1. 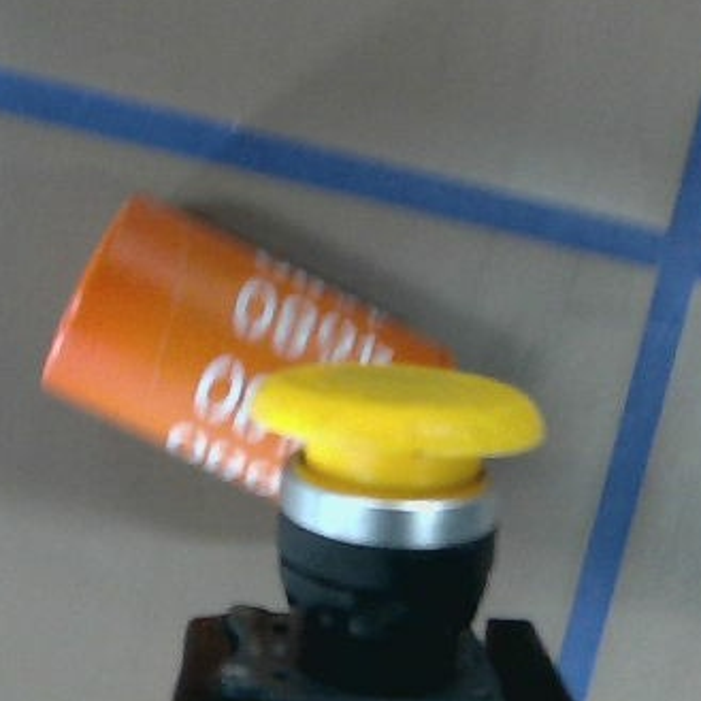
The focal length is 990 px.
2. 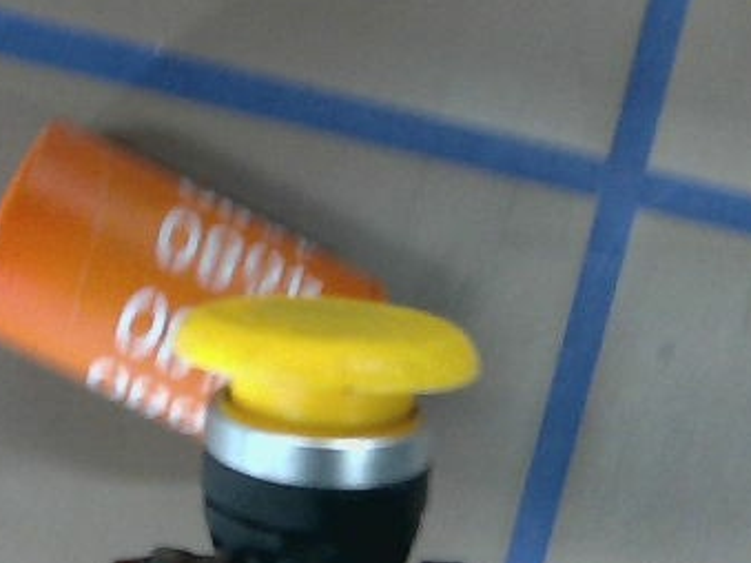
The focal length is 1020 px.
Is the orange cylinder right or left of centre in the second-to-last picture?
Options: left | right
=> left
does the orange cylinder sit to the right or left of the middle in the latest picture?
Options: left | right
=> left
